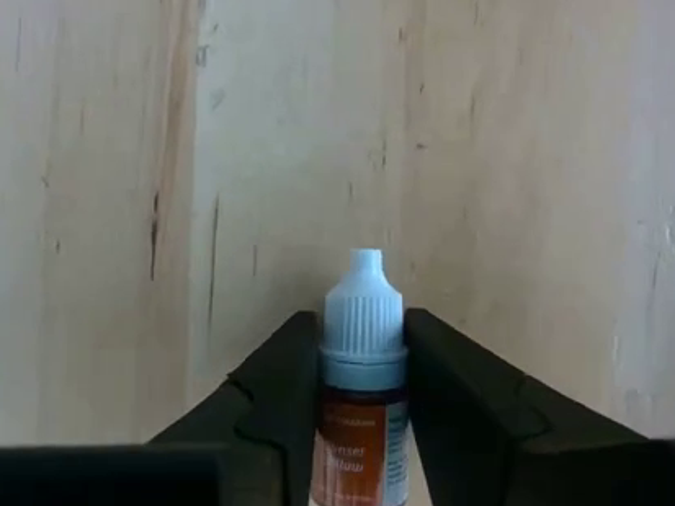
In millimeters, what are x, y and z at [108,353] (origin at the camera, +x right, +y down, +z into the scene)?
(-47, 21, 109)

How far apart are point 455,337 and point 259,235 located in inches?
1.73

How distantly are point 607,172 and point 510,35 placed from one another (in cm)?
3.5

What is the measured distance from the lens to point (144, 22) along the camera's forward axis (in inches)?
4.21

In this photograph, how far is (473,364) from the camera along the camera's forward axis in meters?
0.08

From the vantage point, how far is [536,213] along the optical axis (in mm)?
112

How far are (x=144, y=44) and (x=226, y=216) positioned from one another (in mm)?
39

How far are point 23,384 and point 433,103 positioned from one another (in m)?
0.10

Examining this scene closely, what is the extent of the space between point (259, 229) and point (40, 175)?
46 mm

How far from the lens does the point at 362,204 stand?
0.361ft

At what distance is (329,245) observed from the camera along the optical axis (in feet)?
0.36

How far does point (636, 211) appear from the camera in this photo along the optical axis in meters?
0.11

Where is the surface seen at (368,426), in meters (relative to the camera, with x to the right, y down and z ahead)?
(0.005, 0.031, 0.094)

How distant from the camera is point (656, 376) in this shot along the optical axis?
4.49 inches

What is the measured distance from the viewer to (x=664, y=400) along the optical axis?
4.50 inches

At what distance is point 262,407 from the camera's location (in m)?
0.07

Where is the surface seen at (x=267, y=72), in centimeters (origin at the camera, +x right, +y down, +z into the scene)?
(-1.4, -3.7, 10.8)

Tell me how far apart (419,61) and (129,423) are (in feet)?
0.32
